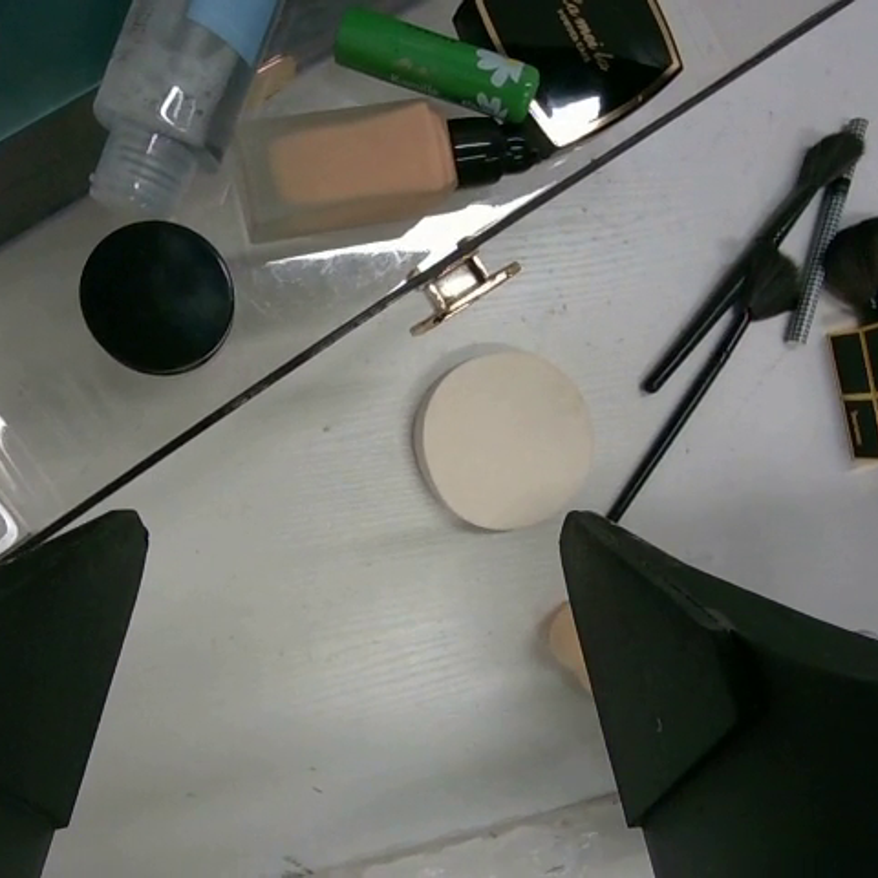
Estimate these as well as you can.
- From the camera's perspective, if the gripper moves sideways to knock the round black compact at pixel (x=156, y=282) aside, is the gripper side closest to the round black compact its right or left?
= left
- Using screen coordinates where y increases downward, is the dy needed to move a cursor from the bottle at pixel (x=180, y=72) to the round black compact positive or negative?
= positive
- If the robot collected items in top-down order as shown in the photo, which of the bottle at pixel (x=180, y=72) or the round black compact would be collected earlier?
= the bottle
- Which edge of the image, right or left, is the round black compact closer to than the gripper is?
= left
